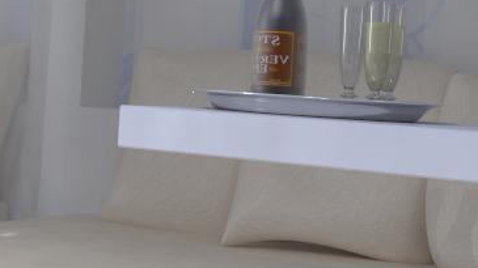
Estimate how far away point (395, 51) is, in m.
1.792
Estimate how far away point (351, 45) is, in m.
1.829
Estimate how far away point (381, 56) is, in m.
1.736
